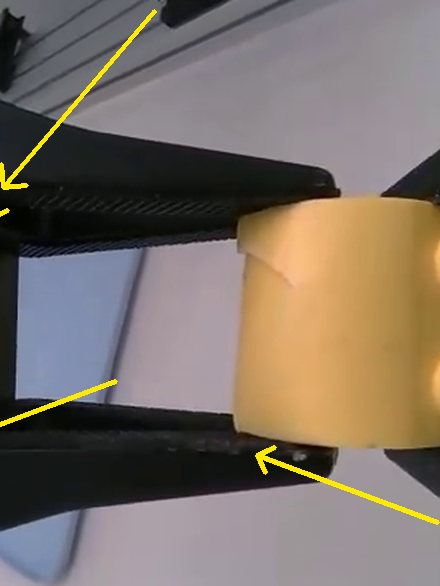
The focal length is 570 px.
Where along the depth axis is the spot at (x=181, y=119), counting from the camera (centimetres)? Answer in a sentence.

The image puts the spot at (x=181, y=119) at a depth of 54.1 cm.

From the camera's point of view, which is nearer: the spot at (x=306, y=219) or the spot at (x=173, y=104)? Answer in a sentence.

When the spot at (x=306, y=219) and the spot at (x=173, y=104) are compared by distance to the camera, the closer is the spot at (x=306, y=219).

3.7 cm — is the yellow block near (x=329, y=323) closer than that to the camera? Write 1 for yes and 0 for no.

0

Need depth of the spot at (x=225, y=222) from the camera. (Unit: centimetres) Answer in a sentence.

The spot at (x=225, y=222) is at a depth of 9.2 cm.

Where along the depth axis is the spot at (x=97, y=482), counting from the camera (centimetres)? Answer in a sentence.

The camera sees the spot at (x=97, y=482) at a depth of 6.9 cm.

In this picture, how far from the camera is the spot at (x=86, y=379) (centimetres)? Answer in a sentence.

In this image, the depth of the spot at (x=86, y=379) is roughly 50.1 cm.

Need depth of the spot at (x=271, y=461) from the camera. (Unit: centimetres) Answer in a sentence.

The spot at (x=271, y=461) appears at a camera distance of 7.2 cm.

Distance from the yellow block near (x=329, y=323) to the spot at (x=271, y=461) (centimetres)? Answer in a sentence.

The real-world distance between the spot at (x=271, y=461) and the yellow block near (x=329, y=323) is approximately 1.9 cm.

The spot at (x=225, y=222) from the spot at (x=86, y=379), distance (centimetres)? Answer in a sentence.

The real-world distance between the spot at (x=225, y=222) and the spot at (x=86, y=379) is approximately 43.6 cm.

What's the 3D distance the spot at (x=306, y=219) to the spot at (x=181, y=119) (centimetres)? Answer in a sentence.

The spot at (x=306, y=219) and the spot at (x=181, y=119) sit about 49.0 cm from each other.

